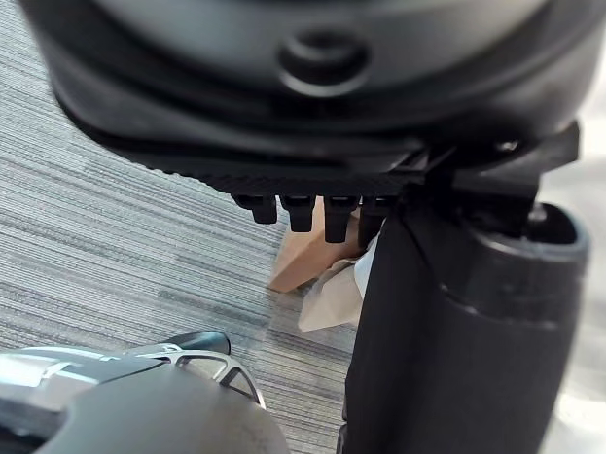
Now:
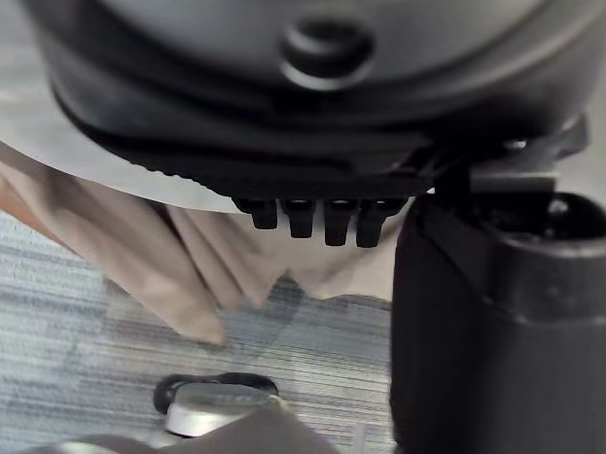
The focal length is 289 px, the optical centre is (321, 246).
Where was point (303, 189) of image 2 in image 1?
on the gripper
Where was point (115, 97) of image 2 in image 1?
on the gripper
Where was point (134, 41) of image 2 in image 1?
on the gripper
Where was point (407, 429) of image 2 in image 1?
on the gripper
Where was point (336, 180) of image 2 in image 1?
on the gripper
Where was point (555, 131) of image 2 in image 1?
on the gripper
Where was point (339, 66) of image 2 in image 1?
on the gripper
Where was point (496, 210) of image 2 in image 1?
on the gripper
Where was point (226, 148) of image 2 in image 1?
on the gripper
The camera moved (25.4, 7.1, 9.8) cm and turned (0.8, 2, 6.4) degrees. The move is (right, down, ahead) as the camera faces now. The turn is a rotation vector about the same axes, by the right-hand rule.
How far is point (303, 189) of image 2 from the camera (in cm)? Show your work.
In image 1: it moves with the camera, so can't triangulate
Estimated depth ≈ 7.2 cm
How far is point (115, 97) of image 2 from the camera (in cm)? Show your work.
In image 1: it moves with the camera, so can't triangulate
Estimated depth ≈ 4.0 cm
